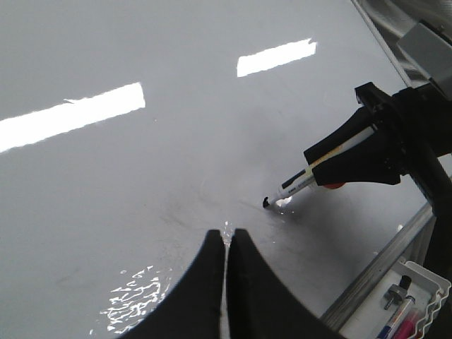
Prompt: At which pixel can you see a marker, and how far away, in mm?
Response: x=303, y=184, 352 mm

